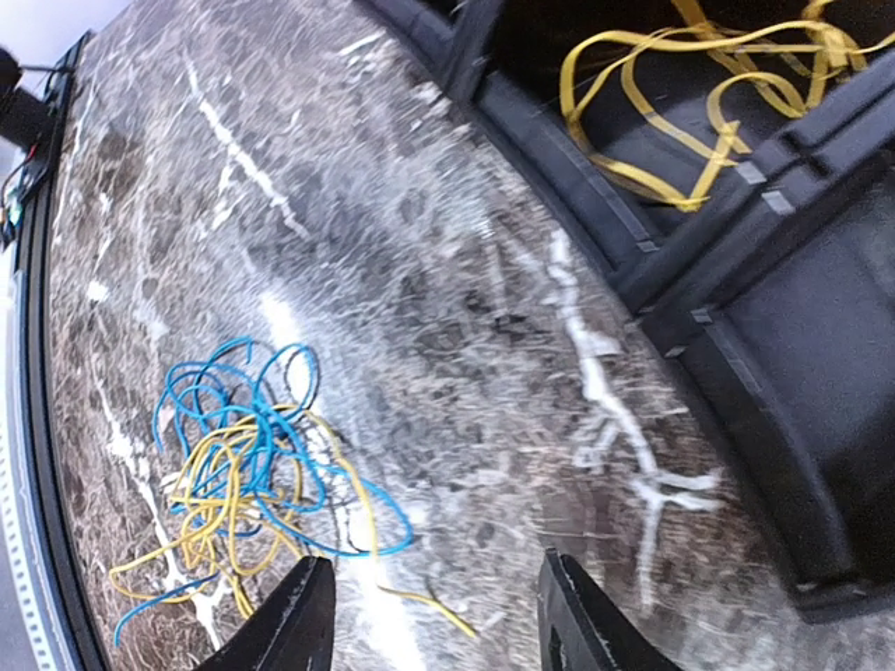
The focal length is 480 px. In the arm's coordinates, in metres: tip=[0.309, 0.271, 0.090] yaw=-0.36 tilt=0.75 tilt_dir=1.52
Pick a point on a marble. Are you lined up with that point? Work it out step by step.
Marble: at (271, 182)
Going straight down, the gripper lands at: (497, 528)
Gap right in the picture ≈ -0.117 m
Gap up in the picture ≈ 0.173 m
Picture right, in the arm's axes = (cos(yaw), sin(yaw)) = (cos(-0.36), sin(-0.36)) = (0.936, -0.352)
Picture up, in the arm's axes = (-sin(yaw), cos(yaw)) = (0.352, 0.936)
Move = gap right · picture right + gap up · picture up = -0.117 · (0.936, -0.352) + 0.173 · (0.352, 0.936) = (-0.049, 0.203) m
Target = tip + move = (0.309, 0.271) + (-0.049, 0.203) = (0.260, 0.474) m
Distance to move = √((-0.049)² + 0.203²) = 0.209 m
Lined up (within 0.02 m)? 0.209 ≥ 0.02, so no
